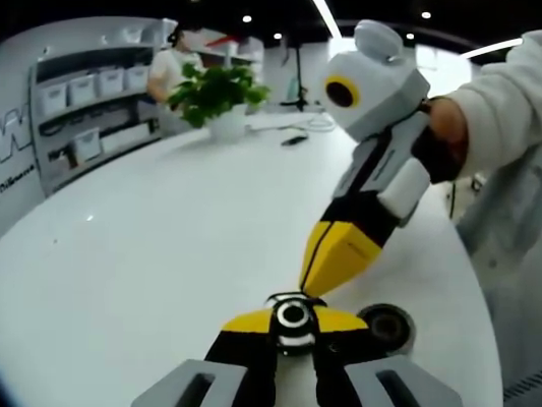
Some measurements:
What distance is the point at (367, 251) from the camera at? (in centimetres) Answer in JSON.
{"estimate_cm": 10.7}
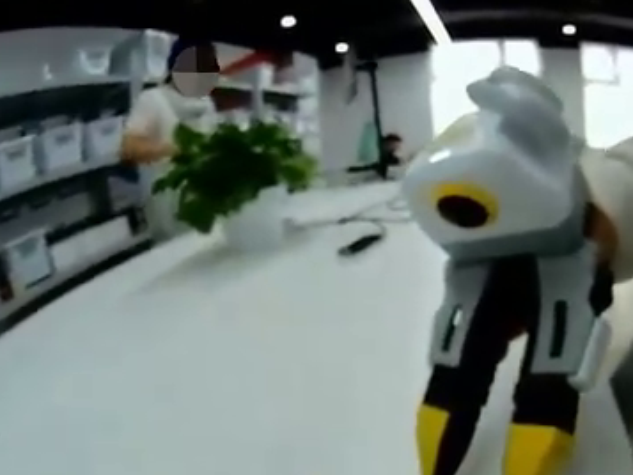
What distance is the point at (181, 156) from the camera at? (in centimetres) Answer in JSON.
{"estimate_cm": 78.0}
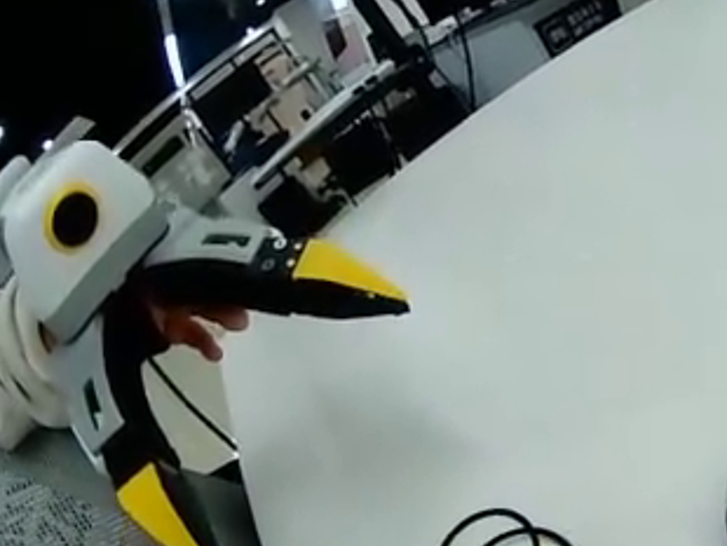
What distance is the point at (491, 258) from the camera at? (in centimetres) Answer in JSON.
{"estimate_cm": 30.5}
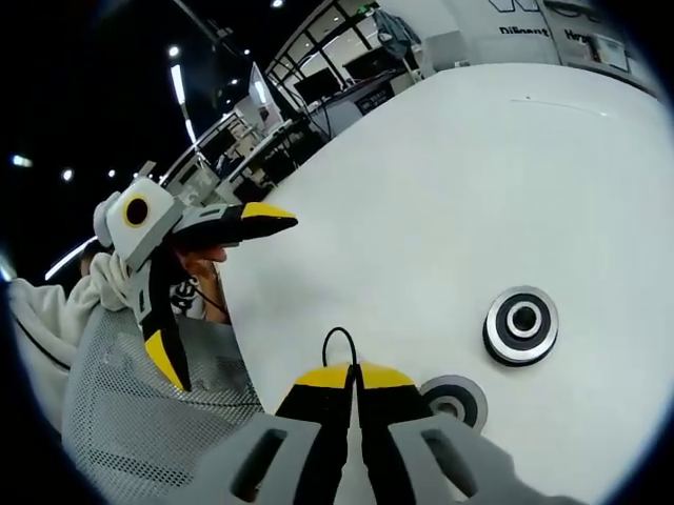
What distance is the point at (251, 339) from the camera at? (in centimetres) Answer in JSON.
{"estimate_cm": 21.6}
